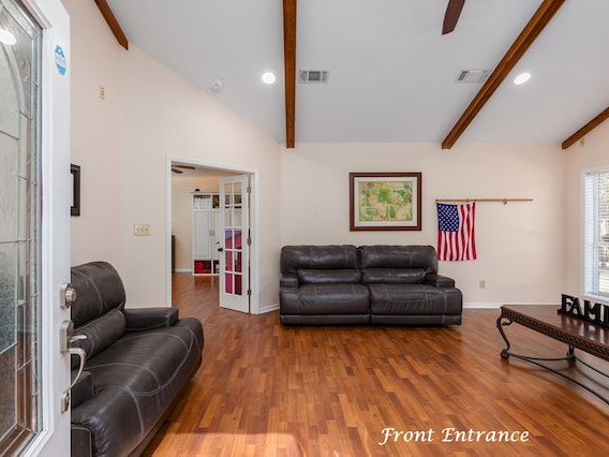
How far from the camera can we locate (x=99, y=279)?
218 centimetres

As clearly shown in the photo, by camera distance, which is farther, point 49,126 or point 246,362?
point 246,362

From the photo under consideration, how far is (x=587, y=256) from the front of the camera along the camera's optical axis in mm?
4448

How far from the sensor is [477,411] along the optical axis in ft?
6.98

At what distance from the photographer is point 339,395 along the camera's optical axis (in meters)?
2.27

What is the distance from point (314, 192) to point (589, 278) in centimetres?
407

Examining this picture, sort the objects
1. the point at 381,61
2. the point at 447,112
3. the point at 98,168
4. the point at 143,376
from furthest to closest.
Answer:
the point at 447,112 > the point at 381,61 > the point at 98,168 > the point at 143,376

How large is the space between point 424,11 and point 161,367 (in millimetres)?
3532

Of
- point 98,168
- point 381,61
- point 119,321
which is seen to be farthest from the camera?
point 381,61

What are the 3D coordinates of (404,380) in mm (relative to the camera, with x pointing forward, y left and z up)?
(2512, -810, -1232)

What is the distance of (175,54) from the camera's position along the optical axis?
3.17m

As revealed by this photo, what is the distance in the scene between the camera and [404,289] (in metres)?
3.81

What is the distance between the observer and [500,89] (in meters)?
3.74

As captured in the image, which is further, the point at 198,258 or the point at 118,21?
the point at 198,258

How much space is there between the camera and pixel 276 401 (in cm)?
218

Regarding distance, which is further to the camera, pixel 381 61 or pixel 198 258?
pixel 198 258

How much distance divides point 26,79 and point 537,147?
591cm

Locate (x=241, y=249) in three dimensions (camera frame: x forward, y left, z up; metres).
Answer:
(4.38, 0.91, -0.30)

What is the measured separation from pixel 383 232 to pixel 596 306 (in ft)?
8.49

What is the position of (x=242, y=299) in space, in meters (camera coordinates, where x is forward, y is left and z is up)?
(4.36, 0.89, -1.02)

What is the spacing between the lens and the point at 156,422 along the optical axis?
165cm

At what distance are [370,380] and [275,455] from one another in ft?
3.49

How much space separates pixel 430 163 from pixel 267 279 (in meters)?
3.05
